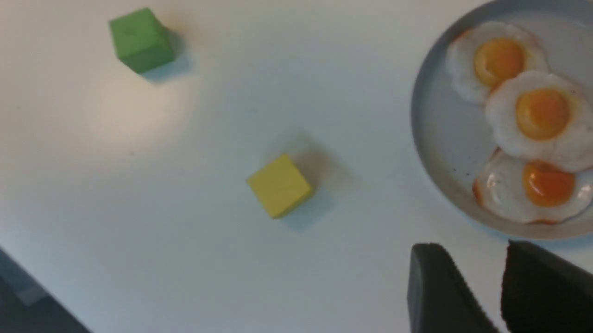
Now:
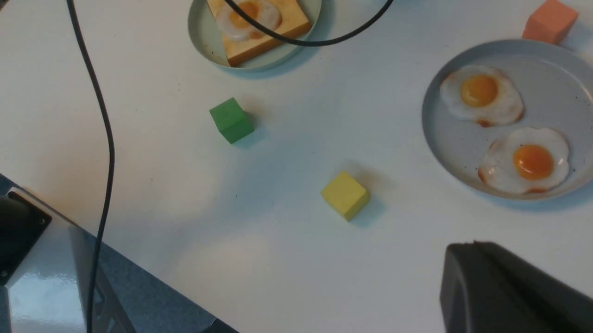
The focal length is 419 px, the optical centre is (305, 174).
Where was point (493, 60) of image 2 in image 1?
[528, 20]
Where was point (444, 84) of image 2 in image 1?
[454, 46]
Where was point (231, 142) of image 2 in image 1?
[137, 72]
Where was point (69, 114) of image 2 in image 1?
out of view
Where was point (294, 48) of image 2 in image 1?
out of view
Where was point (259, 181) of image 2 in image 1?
[169, 139]
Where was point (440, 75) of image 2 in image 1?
[451, 28]
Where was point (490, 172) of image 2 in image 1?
[489, 186]
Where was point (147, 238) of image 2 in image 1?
[4, 193]
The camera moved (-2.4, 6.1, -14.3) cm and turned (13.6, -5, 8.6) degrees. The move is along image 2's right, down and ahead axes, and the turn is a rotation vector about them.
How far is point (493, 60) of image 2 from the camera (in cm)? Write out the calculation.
Match in image 1: (528, 20)
Lens distortion: small
Corrected for the turn = (528, 20) rotated by (-13.6, 5, -8.6) degrees = (542, 88)
Parallax in x = 542 - 493 = 49 px
Pixels from centre = 542 - 305 = 237 px
Depth = (focal length * move right - pixels from centre * move ahead) / parallax = (419 * (-2.4) - 237 * (-14.3)) / 49 = (-1005.6 - (-3389.1)) / 49 = 2383.5 / 49 = 48.6 cm
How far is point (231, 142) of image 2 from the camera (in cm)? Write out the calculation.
Match in image 1: (137, 72)
Lens distortion: small
Corrected for the turn = (137, 72) rotated by (-13.6, 5, -8.6) degrees = (176, 197)
Parallax in x = 176 - 231 = -55 px
Pixels from centre = 176 - 305 = -129 px
Depth = (focal length * move right - pixels from centre * move ahead) / parallax = (419 * (-2.4) - (-129) * (-14.3)) / (-55) = (-1005.6 - 1844.7) / (-55) = -2850.3 / (-55) = 51.8 cm
